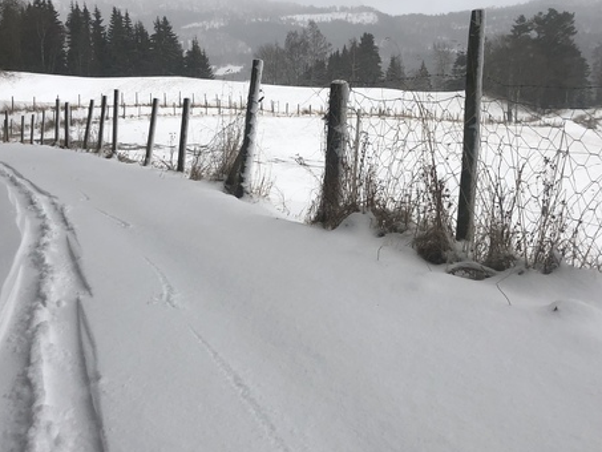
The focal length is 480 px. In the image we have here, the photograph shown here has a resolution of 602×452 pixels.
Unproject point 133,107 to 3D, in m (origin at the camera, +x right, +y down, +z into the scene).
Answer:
(-12.67, -9.08, 35.56)

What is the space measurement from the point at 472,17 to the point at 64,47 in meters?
87.4

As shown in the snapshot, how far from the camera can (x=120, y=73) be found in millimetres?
72266

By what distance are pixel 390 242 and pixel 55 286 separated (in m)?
2.17

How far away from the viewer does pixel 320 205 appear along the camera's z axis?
4.07 meters

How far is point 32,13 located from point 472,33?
271 ft

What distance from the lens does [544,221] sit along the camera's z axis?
115 inches

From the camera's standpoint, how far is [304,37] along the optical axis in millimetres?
74761

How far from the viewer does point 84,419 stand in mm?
1699

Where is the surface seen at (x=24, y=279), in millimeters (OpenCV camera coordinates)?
(-1643, 311, 2857)

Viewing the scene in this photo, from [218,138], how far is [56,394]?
659cm

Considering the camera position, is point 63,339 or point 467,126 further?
point 467,126

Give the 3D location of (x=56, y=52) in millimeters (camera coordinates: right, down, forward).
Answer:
(-37126, -26453, 70480)

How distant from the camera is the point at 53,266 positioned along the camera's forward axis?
309 centimetres

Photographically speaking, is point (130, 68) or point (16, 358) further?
point (130, 68)

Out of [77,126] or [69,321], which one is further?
[77,126]

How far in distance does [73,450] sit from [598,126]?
4983mm

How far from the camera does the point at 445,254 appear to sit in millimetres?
3170

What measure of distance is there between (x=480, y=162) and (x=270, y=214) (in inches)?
79.5

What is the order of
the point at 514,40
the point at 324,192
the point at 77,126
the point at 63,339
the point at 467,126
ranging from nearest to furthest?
1. the point at 63,339
2. the point at 467,126
3. the point at 324,192
4. the point at 77,126
5. the point at 514,40

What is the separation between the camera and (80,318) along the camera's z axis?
2429 mm

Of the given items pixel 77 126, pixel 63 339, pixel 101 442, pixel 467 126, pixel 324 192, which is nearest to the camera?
pixel 101 442

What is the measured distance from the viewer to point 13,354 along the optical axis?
2059 mm
